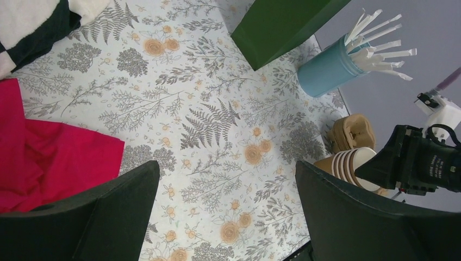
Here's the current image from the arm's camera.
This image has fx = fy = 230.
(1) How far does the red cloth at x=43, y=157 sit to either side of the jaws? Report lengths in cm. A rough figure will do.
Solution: left: 28 cm
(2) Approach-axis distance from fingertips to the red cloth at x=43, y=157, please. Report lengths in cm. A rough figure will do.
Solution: 11 cm
